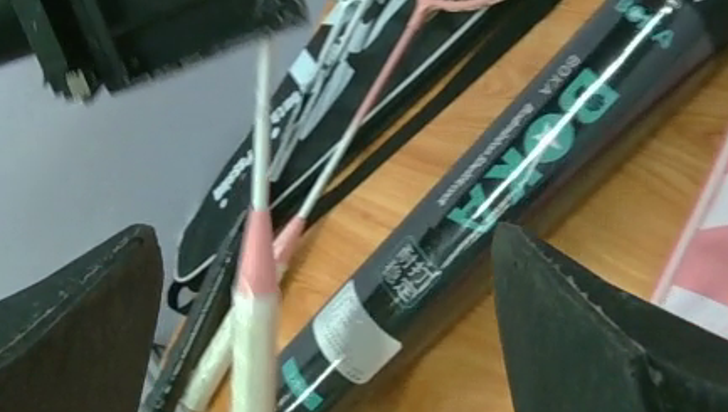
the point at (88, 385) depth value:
11 centimeters.
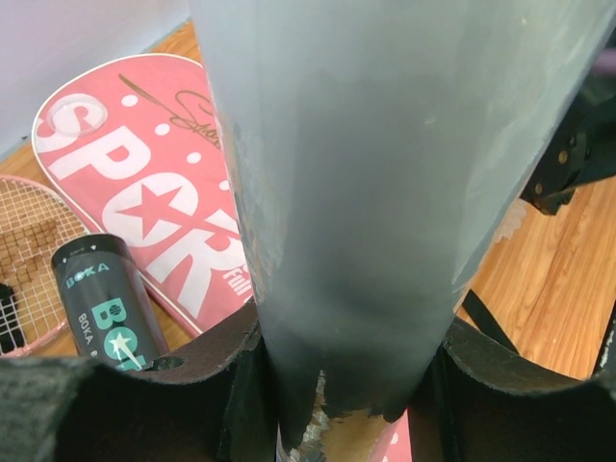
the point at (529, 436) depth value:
5 centimeters.
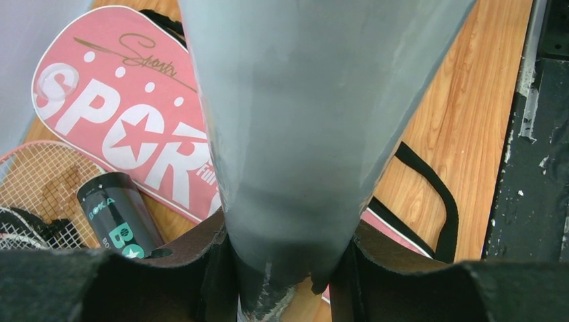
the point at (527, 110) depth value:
33 centimeters.
